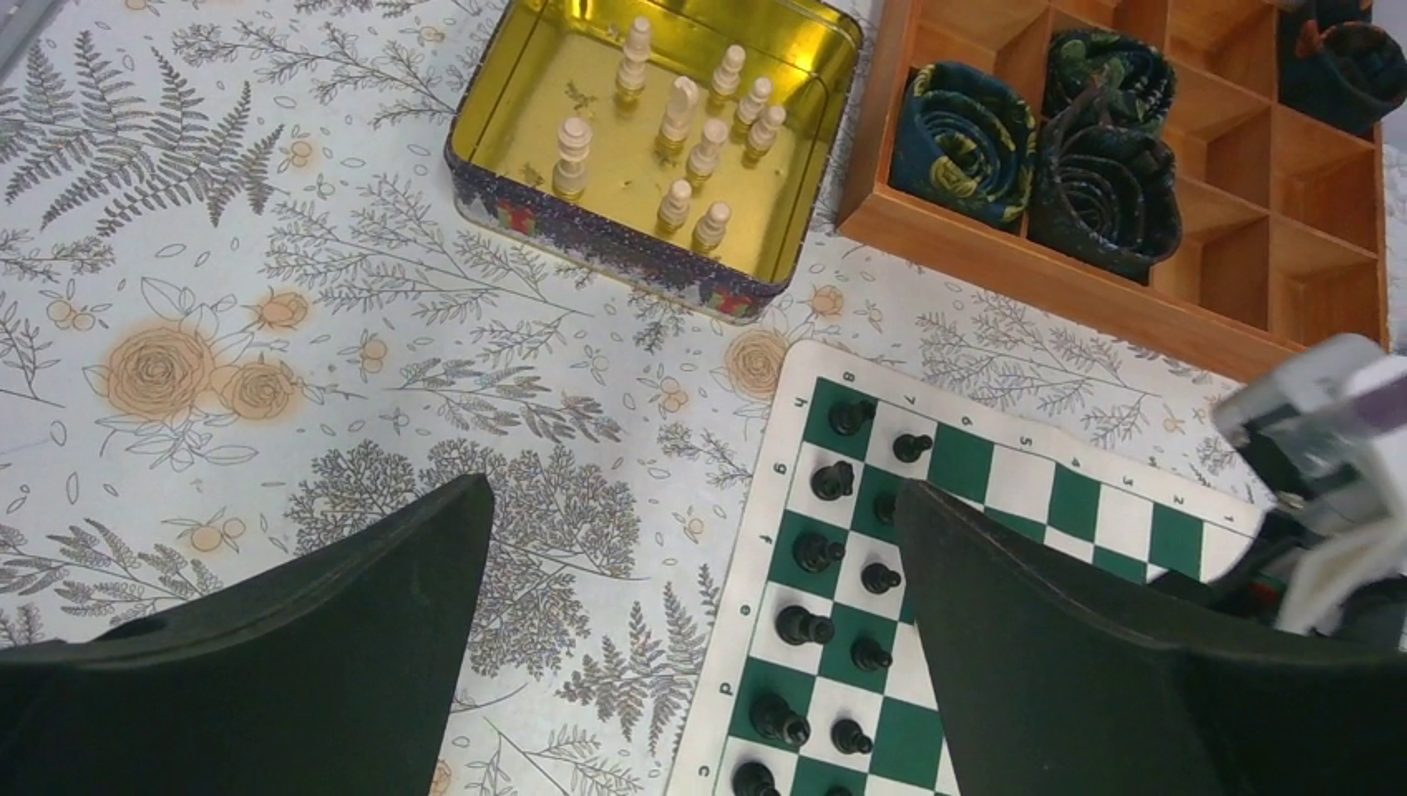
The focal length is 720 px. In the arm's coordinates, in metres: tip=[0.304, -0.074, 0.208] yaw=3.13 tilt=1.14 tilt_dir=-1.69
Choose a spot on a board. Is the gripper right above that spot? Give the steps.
Board: pixel (1115, 513)
Where the gripper would land: (600, 548)
Offset right in the picture ~ 0.296 m
Offset up in the picture ~ 0.024 m
Picture right, in the arm's axes = (cos(yaw), sin(yaw)) = (cos(3.13), sin(3.13)) = (-1.000, 0.012)
Picture up, in the arm's axes = (-sin(yaw), cos(yaw)) = (-0.012, -1.000)
Move = offset right * picture right + offset up * picture up = 0.296 * (-1.000, 0.012) + 0.024 * (-0.012, -1.000) = (-0.296, -0.020) m
New position = tip + move = (0.304, -0.074) + (-0.296, -0.020) = (0.008, -0.094) m
Length of the move = sqrt((-0.296)**2 + (-0.020)**2) = 0.297 m
Lined up (within 0.02 m)? 0.297 >= 0.02, so no
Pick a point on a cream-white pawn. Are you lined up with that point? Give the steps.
Cream-white pawn: pixel (573, 133)
Where the gripper would land: (600, 548)
Offset right in the picture ~ -0.025 m
Offset up in the picture ~ 0.186 m
Picture right, in the arm's axes = (cos(yaw), sin(yaw)) = (cos(3.13), sin(3.13)) = (-1.000, 0.012)
Picture up, in the arm's axes = (-sin(yaw), cos(yaw)) = (-0.012, -1.000)
Move = offset right * picture right + offset up * picture up = -0.025 * (-1.000, 0.012) + 0.186 * (-0.012, -1.000) = (0.023, -0.186) m
New position = tip + move = (0.304, -0.074) + (0.023, -0.186) = (0.327, -0.260) m
Length of the move = sqrt(0.023**2 + (-0.186)**2) = 0.187 m
Lined up (within 0.02 m)? 0.187 >= 0.02, so no
